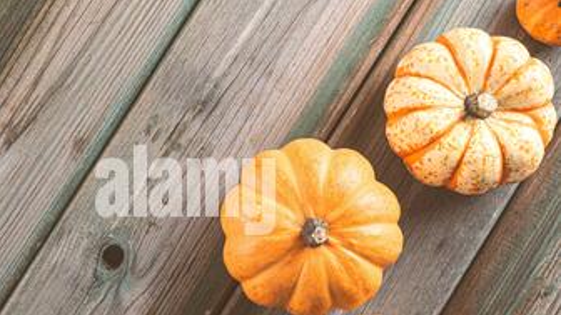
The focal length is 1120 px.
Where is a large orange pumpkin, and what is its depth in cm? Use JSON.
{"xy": [311, 229], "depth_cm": 76.0}
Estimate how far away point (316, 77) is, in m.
0.85
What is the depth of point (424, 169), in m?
0.80
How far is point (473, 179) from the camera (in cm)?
79.0
